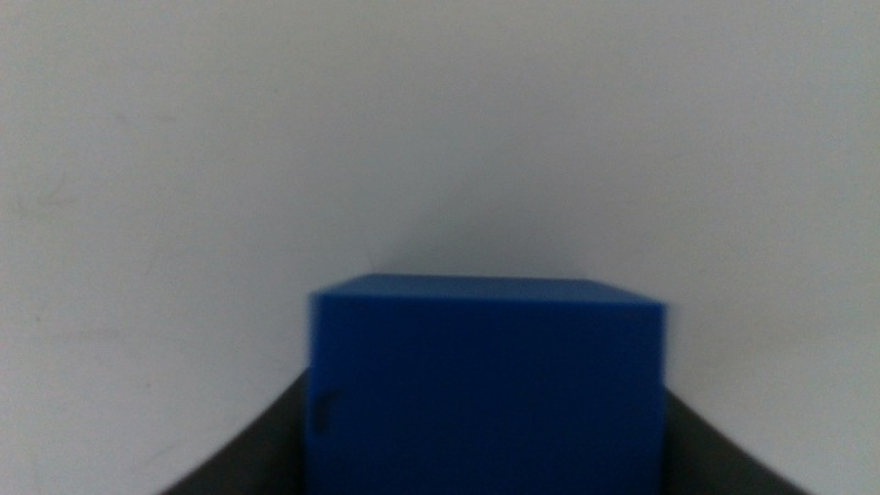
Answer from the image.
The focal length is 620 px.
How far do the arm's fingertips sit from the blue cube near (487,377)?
3.1 cm.
